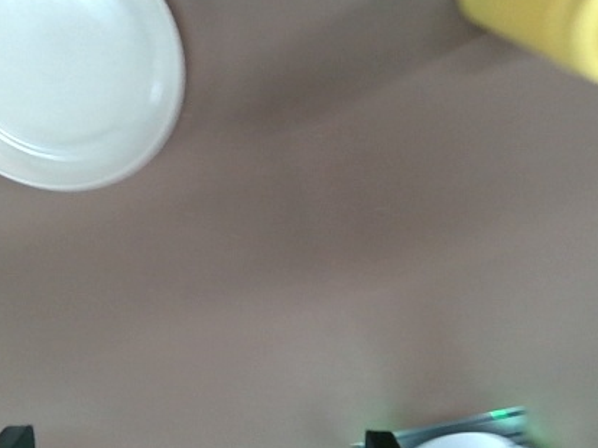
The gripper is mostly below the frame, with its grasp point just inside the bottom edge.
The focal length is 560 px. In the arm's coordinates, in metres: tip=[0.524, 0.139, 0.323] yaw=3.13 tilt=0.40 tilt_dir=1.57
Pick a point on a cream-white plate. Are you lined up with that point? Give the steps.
Cream-white plate: at (44, 51)
Spot straight below the gripper: (220, 108)
Gap right in the picture ~ -0.132 m
Gap up in the picture ~ 0.048 m
Picture right, in the arm's axes = (cos(yaw), sin(yaw)) = (cos(3.13), sin(3.13)) = (-1.000, 0.012)
Picture up, in the arm's axes = (-sin(yaw), cos(yaw)) = (-0.012, -1.000)
Move = gap right * picture right + gap up * picture up = -0.132 * (-1.000, 0.012) + 0.048 * (-0.012, -1.000) = (0.131, -0.050) m
New position = tip + move = (0.524, 0.139) + (0.131, -0.050) = (0.655, 0.089) m
Distance to move = sqrt(0.131**2 + (-0.050)**2) = 0.140 m
Lined up (within 0.02 m)? 0.140 >= 0.02, so no
